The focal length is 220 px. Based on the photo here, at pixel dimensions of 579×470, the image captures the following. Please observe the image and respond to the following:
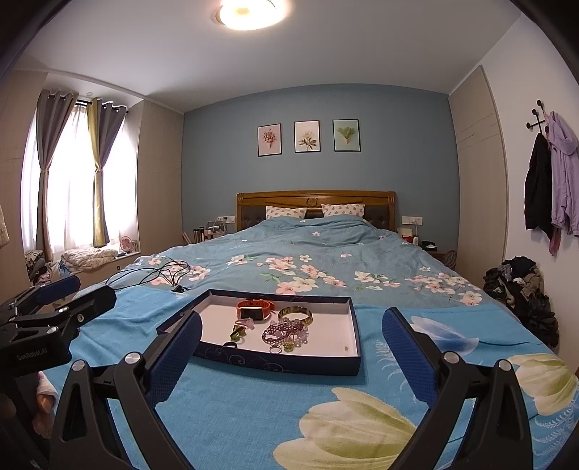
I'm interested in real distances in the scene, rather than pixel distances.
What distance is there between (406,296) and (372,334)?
40.2cm

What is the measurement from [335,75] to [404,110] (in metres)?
0.895

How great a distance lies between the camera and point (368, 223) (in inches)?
80.42

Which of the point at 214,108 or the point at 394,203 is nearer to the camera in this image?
the point at 394,203

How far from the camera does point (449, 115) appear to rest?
5.935ft

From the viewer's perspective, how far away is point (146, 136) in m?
2.022

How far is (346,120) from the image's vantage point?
2161mm

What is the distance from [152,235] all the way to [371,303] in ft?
8.644

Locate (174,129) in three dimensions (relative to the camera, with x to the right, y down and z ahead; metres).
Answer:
(-1.633, -1.694, 2.476)

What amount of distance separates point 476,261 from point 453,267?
18.55 inches

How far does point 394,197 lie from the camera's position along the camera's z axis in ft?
7.121

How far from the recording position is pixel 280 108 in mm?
2294

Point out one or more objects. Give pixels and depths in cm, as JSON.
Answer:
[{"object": "blue blanket", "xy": [232, 409], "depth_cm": 18.9}, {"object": "shallow navy cardboard tray", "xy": [279, 362], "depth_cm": 25.0}]

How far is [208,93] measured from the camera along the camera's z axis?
7.078 feet

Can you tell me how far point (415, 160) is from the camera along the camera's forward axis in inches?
81.39

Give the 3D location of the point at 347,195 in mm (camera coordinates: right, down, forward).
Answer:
(605, -586, 2262)

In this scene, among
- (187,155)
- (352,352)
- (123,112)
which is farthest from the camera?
(187,155)
